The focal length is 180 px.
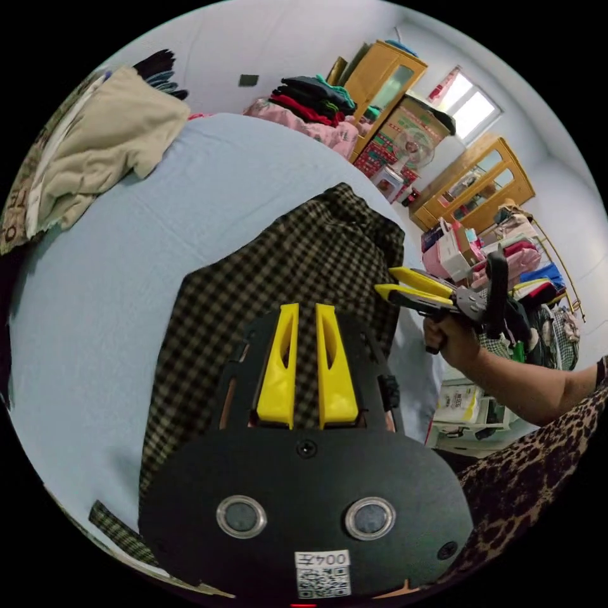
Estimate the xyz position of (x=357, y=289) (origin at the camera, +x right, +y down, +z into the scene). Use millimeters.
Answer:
(91, -39, 314)

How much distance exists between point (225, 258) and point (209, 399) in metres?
0.189

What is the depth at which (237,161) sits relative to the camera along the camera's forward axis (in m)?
0.337

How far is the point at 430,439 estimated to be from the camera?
4.455 ft

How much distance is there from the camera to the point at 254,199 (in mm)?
316

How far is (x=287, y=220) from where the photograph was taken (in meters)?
0.279

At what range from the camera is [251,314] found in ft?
0.767

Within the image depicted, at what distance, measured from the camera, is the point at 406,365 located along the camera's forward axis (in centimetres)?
33.4

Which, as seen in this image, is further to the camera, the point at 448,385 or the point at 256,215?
the point at 448,385

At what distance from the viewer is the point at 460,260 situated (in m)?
1.669

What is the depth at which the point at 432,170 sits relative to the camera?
2.155 metres

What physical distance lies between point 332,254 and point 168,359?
0.302m

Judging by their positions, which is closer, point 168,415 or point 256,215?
point 168,415

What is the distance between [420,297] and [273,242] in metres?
0.245

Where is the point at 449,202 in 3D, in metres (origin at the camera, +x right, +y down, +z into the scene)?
(2.458, -1.850, 2.145)

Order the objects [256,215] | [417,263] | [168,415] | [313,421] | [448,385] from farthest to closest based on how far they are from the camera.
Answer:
[448,385] > [417,263] > [256,215] > [313,421] > [168,415]

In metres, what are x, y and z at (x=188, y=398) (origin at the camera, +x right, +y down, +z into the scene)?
(-0.143, 0.105, 0.171)

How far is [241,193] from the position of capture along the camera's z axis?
309 millimetres

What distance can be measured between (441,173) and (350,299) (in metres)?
3.908

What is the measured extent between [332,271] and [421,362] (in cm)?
29.5

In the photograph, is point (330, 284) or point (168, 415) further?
point (330, 284)

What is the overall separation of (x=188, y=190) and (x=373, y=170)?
9.620 feet

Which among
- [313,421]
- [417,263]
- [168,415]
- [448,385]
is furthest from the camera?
[448,385]
